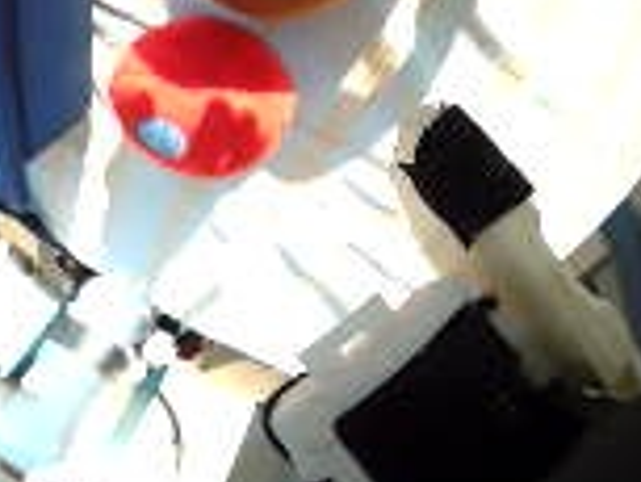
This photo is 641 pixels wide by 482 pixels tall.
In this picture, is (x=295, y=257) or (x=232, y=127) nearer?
(x=232, y=127)

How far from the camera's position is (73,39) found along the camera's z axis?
11.6 centimetres

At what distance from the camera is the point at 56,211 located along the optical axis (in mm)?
277

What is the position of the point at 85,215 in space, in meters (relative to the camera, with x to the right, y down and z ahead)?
(-0.236, -0.012, 0.271)

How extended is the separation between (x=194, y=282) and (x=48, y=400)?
230 millimetres

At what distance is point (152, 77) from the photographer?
0.099 m

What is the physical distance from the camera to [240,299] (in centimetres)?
32.1

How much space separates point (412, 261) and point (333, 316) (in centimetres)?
10.1

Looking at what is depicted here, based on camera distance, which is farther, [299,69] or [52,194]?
[52,194]

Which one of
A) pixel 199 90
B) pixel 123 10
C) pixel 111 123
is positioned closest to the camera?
pixel 199 90

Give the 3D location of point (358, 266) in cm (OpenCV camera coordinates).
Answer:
(2.9, 2.0, 26.2)

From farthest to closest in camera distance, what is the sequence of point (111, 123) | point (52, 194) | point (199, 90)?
point (52, 194)
point (111, 123)
point (199, 90)

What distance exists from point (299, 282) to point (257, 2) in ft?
0.768

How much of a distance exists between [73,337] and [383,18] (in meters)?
0.446

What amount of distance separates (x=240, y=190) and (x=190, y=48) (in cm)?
12.6

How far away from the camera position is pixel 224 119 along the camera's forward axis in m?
0.111

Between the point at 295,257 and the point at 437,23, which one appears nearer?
the point at 437,23

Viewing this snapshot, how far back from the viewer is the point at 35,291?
233.2 cm

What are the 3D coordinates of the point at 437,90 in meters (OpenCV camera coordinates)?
(0.066, -0.074, 0.159)

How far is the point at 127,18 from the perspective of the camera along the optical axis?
0.130 metres

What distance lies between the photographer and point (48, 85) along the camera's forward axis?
0.113 m

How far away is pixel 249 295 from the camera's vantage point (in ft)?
1.026

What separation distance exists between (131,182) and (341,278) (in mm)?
190
